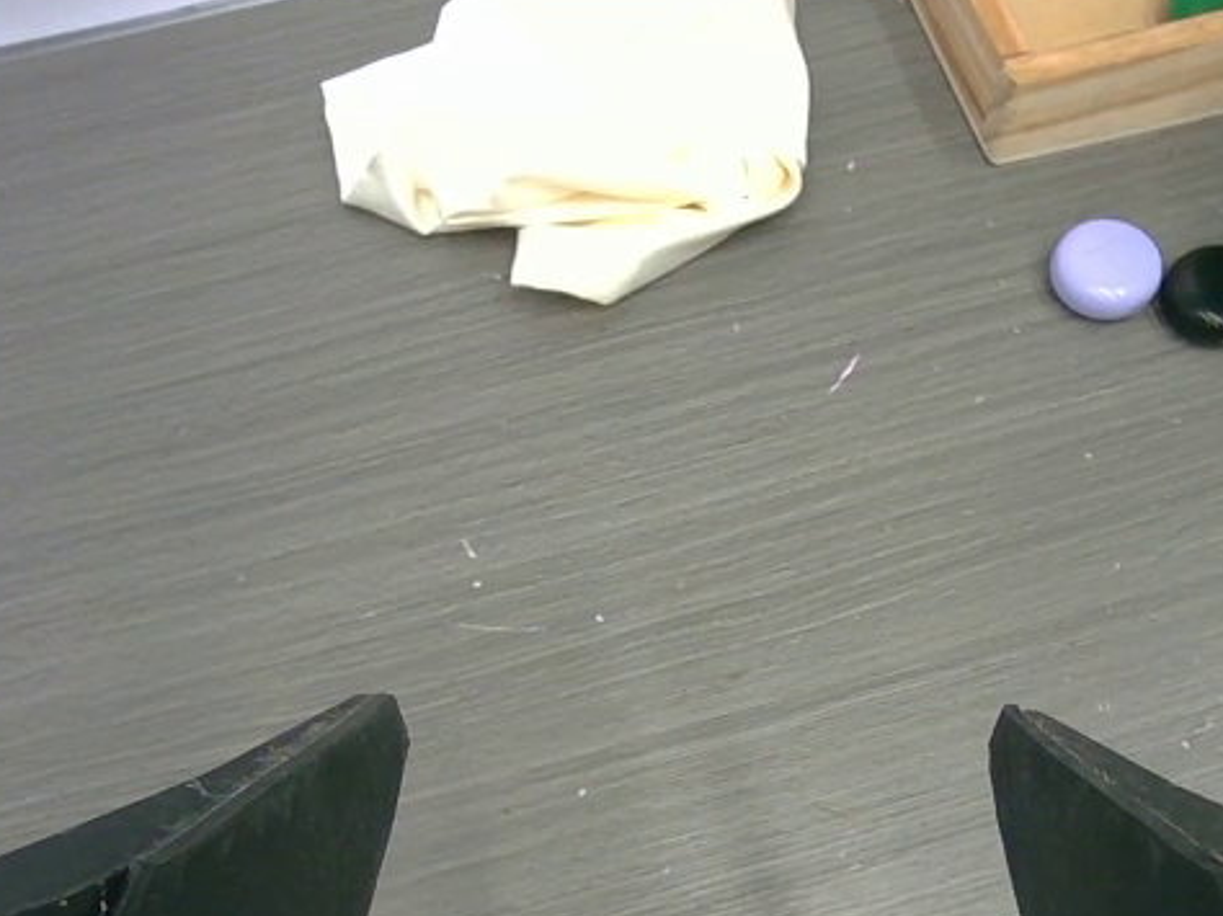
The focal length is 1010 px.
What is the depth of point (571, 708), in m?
0.411
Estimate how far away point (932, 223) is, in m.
0.488
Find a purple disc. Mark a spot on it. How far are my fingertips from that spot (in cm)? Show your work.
Where the fingertips would meet: pixel (692, 720), depth: about 14.9 cm
Purple disc: pixel (1105, 264), depth: about 45.2 cm
Forward = object depth - fingertip depth = 45.2 - 14.9 = 30.3 cm
Right of the fingertips: about 18.1 cm
Down from the fingertips: about -17.0 cm
Total distance = sqrt(forward^2 + right^2 + down^2) = sqrt(30.3^2 + 18.1^2 + (-17.0)^2) = 39.2 cm
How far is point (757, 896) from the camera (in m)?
0.381
